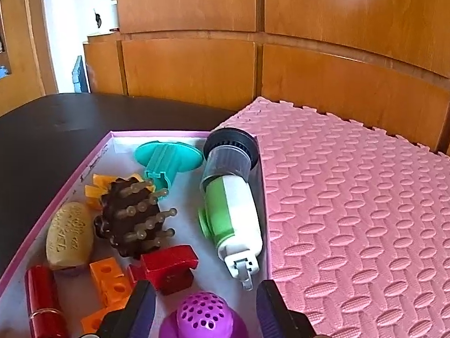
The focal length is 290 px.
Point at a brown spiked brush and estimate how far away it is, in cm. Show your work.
Position in the image: (134, 218)
Edges: (126, 257), (147, 180)
Span in pixels = √((147 − 126)² + (257 − 180)²) = 80 px
Actual span ≈ 5.9 cm
Depth = focal length × actual span ÷ span in pixels = 290 × 5.9 ÷ 80 = 21.4 cm
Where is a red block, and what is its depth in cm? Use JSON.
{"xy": [170, 263], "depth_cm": 18.3}
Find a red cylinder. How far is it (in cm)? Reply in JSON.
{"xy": [46, 312], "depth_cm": 15.8}
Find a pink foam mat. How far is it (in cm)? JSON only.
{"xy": [399, 239], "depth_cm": 23.9}
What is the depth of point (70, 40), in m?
1.385
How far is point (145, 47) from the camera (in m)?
0.605
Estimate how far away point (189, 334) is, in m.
0.144
